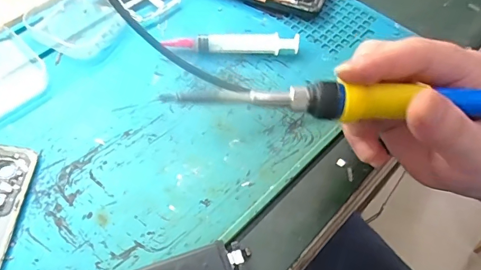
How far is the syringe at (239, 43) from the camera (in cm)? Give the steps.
Edges: (162, 43), (300, 43)
True size ≈ 10.8 cm
Apparent size = 300 - 162 = 138 px
Focal length ≈ 400 px
Depth = focal length * true size / apparent size = 400 * 10.8 / 138 = 31.3 cm
